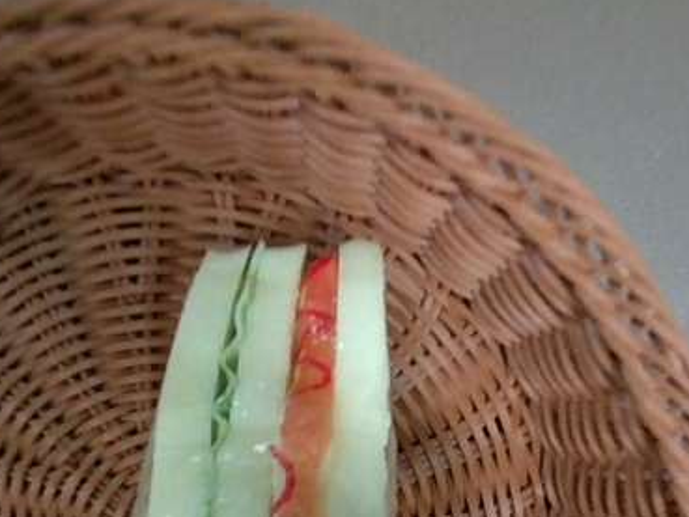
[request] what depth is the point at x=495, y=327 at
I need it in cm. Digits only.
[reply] 20.1
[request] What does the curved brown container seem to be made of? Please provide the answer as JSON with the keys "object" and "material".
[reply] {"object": "brown container", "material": "woven wicker or a wicker-like material"}
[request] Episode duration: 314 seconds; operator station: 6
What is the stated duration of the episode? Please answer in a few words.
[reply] 314 seconds
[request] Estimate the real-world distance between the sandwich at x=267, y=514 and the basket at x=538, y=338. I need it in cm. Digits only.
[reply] 8.9
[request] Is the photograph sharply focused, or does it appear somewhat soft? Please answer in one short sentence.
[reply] The photograph appears somewhat soft and slightly blurry.
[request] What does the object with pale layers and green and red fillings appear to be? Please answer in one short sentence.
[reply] It appears to be a sandwich, possibly a toy one.
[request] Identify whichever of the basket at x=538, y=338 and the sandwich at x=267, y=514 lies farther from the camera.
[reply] basket
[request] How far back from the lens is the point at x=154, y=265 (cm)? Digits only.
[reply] 20.8
